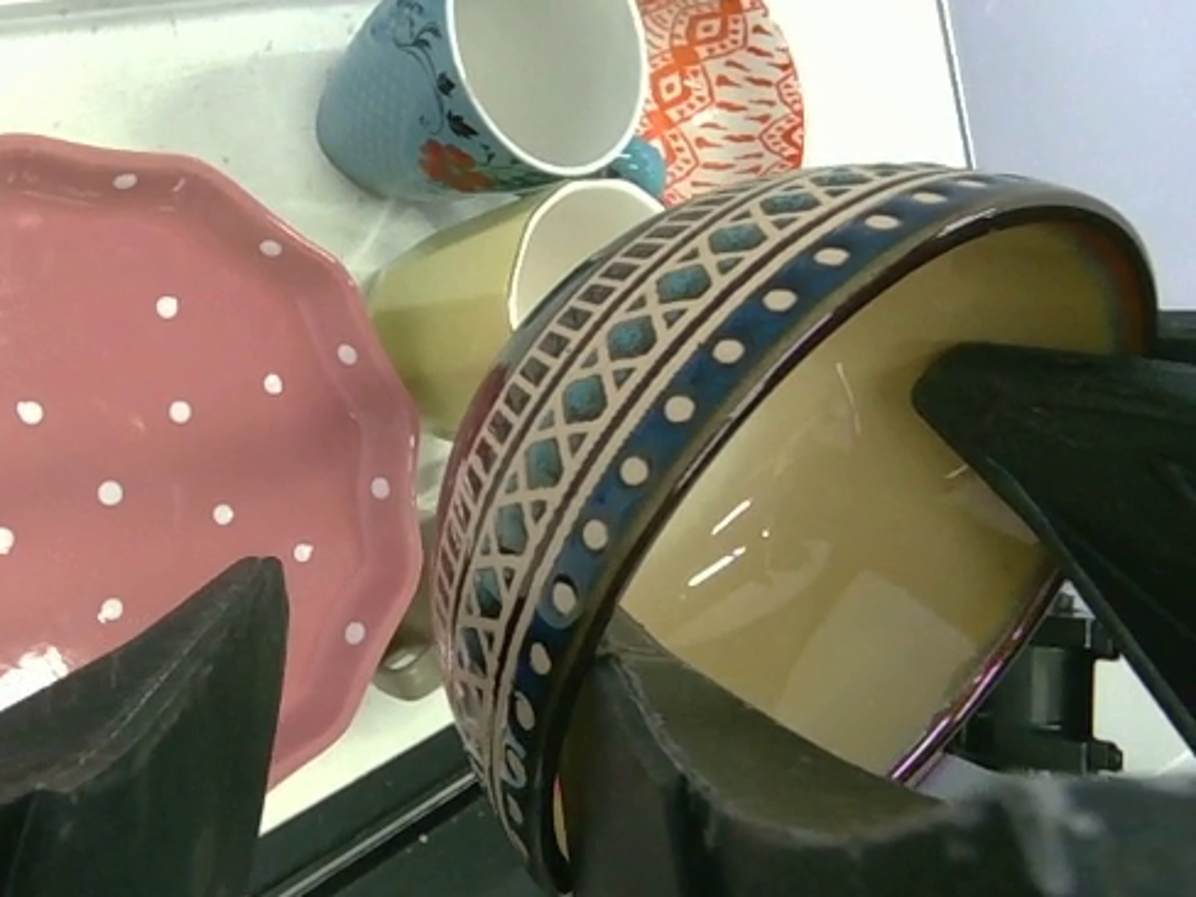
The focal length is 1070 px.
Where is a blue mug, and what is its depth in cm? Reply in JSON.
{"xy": [466, 131], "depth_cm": 31.6}
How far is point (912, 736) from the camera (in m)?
0.182
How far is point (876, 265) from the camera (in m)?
0.103
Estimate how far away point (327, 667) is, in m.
0.330
